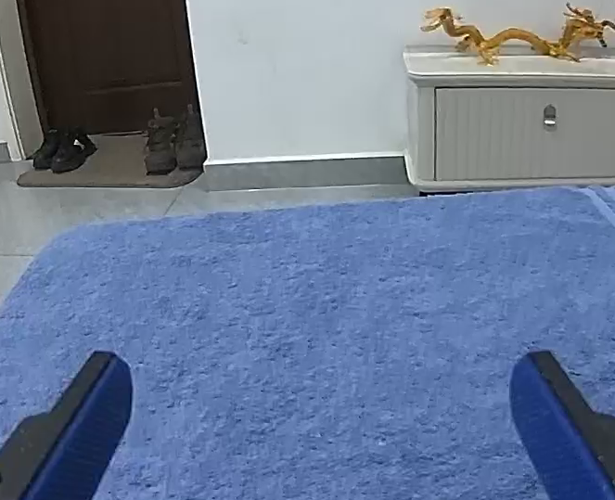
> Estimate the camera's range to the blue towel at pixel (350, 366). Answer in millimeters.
348
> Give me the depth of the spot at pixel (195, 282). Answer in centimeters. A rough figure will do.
44
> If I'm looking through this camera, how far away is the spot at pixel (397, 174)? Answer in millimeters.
1670
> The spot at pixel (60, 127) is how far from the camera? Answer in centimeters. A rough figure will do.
238
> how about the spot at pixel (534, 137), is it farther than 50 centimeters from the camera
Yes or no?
yes
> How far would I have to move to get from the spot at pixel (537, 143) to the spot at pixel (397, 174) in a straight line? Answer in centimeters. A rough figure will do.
49
